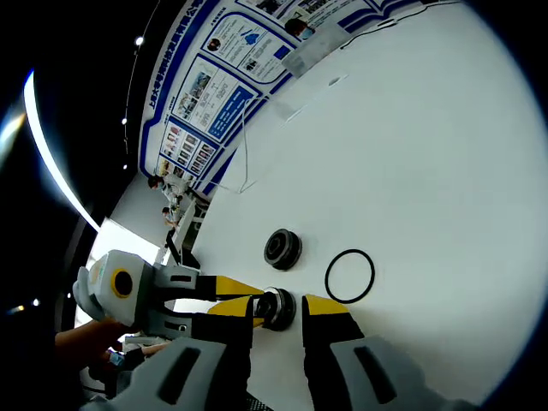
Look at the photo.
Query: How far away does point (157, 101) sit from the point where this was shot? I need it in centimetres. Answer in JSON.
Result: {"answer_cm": 198.9}
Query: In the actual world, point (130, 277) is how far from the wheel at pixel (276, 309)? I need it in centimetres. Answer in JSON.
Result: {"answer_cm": 14.3}
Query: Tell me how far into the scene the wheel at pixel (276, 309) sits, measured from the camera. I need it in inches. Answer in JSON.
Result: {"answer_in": 5.6}
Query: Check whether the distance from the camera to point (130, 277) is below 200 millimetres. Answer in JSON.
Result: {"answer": true}
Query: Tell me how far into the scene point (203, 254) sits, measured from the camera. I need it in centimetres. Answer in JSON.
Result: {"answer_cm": 50.3}
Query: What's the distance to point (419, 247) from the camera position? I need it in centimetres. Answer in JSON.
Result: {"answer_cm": 9.2}
